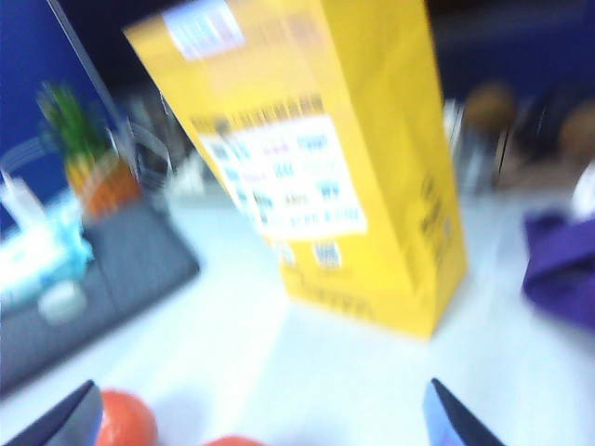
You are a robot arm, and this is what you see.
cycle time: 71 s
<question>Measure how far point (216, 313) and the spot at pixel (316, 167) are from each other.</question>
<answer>approx. 24 centimeters</answer>
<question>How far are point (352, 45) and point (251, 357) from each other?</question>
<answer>approx. 28 centimeters</answer>
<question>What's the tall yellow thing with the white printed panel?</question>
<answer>It looks like a yellow box or paper package with a printed white label.</answer>
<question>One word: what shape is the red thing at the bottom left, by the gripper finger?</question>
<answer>Round</answer>
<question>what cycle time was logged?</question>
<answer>The logged cycle time was 71 s.</answer>
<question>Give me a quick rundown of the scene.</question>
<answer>A blurry wrist-cam view of a pale tabletop with a tall yellow package standing near the middle. Round red items sit at the bottom edge near the gripper, a dark flat surface with a light blue item on it is at the left, and something purple is at the right. A green and orange object and other blurred clutter are in the background.</answer>
